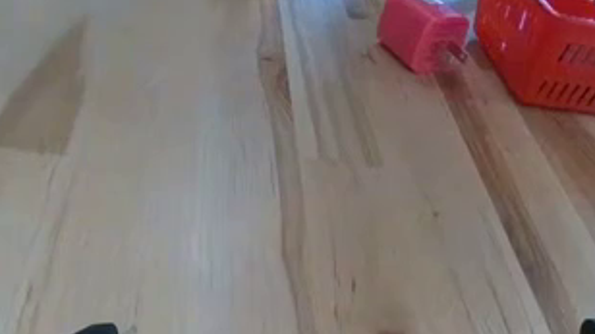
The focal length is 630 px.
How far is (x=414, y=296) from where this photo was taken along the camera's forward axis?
0.223 metres

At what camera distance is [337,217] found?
9.85 inches

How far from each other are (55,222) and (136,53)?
127mm

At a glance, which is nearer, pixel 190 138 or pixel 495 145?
pixel 190 138

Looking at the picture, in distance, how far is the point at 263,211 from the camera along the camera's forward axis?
244 mm

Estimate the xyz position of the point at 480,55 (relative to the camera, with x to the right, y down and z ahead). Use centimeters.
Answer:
(11.5, -7.0, 40.4)

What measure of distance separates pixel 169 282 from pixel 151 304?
1.1 centimetres

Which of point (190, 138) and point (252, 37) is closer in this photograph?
point (190, 138)

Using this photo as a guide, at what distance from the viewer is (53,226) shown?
0.215 meters

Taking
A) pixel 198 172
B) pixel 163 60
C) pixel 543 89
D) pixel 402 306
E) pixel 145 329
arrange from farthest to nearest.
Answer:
pixel 543 89 → pixel 163 60 → pixel 198 172 → pixel 402 306 → pixel 145 329

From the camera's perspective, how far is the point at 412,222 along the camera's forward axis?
0.843ft

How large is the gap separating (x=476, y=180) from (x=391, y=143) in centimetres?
4.3

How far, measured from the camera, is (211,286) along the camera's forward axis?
208 mm

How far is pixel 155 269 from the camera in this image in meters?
0.210

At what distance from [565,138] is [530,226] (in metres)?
0.093

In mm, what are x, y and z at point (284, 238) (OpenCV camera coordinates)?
(-5, 27, 234)

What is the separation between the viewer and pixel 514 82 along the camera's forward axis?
365 millimetres

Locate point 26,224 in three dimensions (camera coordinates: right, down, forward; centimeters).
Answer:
(-9.3, 2.0, 21.4)

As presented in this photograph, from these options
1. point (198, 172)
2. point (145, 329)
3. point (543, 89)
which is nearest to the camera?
point (145, 329)

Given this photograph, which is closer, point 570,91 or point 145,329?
point 145,329

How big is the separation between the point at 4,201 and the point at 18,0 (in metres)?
0.156

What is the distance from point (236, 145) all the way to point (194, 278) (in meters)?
0.081

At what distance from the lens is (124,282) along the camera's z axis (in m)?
0.202
